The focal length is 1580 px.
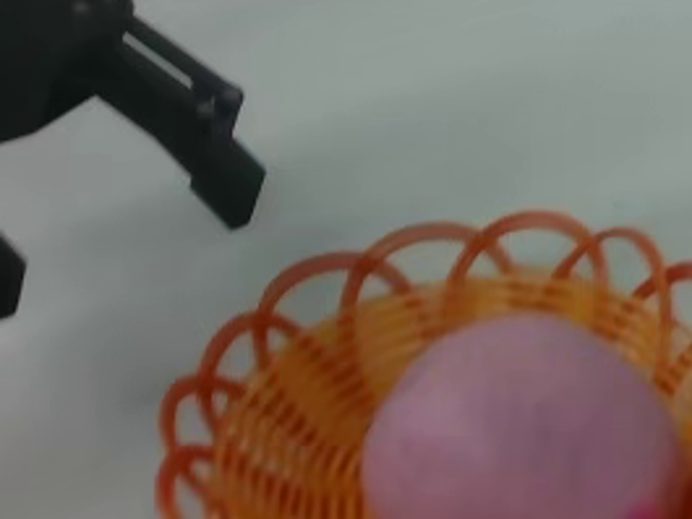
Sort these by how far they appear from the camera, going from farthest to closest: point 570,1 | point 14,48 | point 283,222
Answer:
point 570,1 > point 283,222 > point 14,48

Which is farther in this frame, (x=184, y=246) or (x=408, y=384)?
(x=184, y=246)

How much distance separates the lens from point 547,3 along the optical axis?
64.2 centimetres

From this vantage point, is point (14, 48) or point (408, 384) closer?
point (408, 384)

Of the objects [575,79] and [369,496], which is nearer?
[369,496]

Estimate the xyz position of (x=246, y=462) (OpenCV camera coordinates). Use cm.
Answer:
(-2.1, 4.5, 35.2)

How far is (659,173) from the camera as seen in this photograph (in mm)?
481

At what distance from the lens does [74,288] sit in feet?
1.688

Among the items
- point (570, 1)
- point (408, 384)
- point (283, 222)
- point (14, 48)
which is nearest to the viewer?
point (408, 384)

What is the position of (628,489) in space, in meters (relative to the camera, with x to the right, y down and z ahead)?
(0.052, 0.042, 0.287)

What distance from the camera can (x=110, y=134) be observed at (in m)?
0.632

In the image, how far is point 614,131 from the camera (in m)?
0.516

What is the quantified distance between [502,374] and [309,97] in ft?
1.098

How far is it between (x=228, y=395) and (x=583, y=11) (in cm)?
31.5

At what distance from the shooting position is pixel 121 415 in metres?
0.434

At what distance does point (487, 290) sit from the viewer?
383mm

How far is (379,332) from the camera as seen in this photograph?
38.6 centimetres

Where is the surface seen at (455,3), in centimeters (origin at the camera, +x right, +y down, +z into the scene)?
(4.6, -10.9, 67.0)

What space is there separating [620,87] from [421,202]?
0.094m

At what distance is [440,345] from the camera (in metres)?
0.307

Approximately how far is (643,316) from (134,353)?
0.564 feet

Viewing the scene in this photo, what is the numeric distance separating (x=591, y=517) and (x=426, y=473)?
3.1 centimetres

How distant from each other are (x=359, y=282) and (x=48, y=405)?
110mm
